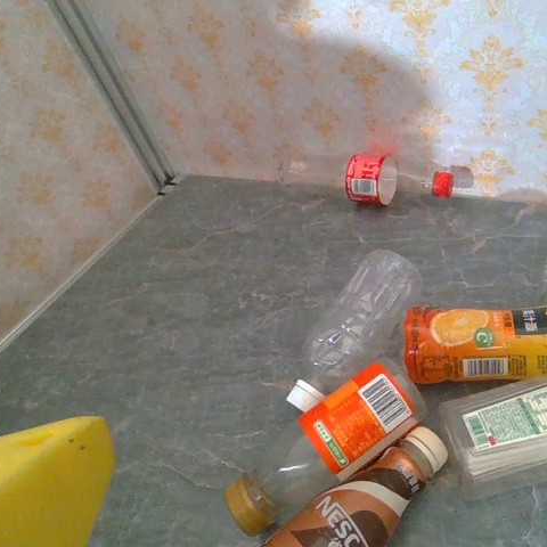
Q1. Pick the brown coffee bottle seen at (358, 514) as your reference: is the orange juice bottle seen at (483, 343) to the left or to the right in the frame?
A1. right

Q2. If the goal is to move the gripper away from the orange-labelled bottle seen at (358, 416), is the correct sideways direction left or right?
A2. left

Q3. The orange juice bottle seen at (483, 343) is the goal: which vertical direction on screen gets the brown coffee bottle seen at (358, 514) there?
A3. up

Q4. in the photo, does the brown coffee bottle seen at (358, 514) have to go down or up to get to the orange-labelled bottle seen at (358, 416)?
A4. up

